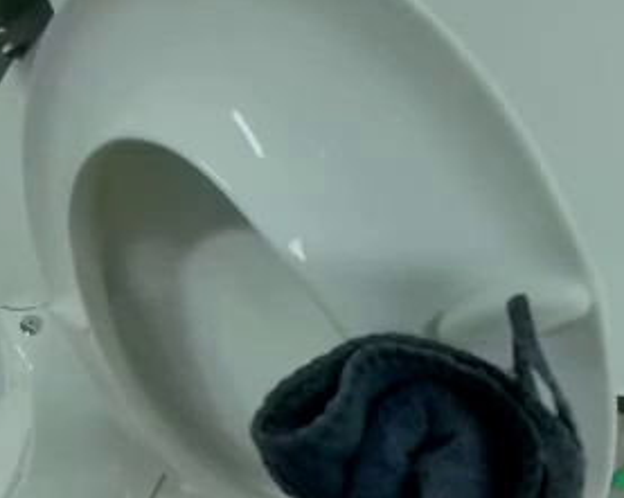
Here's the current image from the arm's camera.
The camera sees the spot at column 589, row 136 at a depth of 29.8cm.
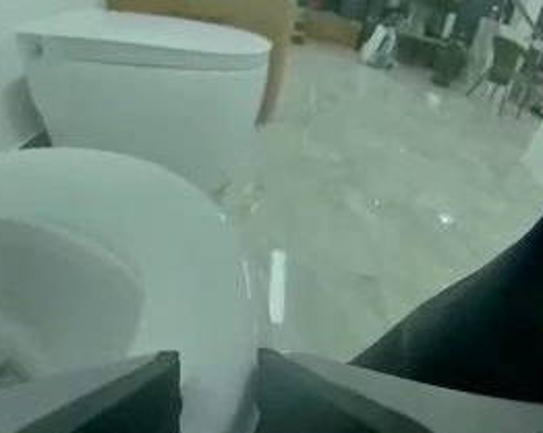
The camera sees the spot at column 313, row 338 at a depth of 72.2cm.
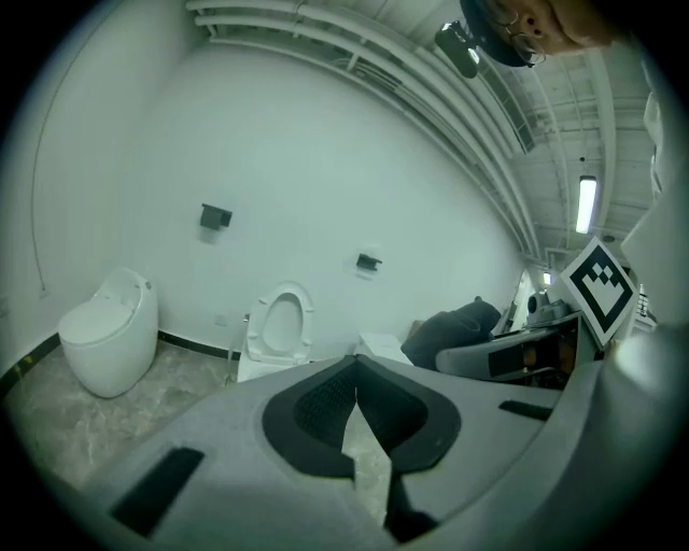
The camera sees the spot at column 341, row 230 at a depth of 120.2cm.
